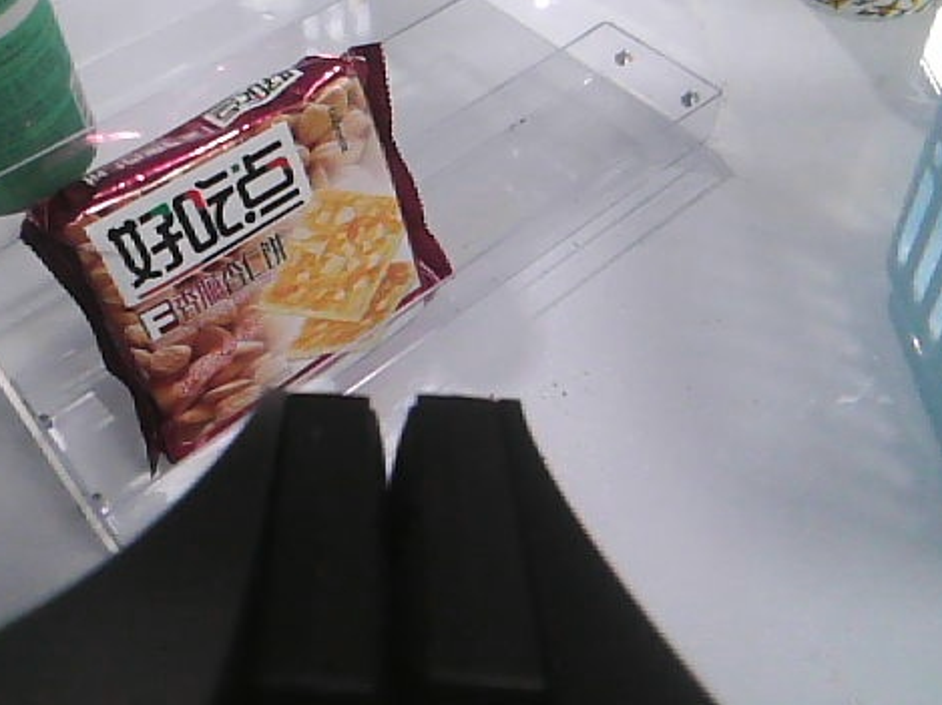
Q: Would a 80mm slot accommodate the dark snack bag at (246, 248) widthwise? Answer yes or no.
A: no
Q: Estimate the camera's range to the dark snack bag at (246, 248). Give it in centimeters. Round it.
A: around 36cm
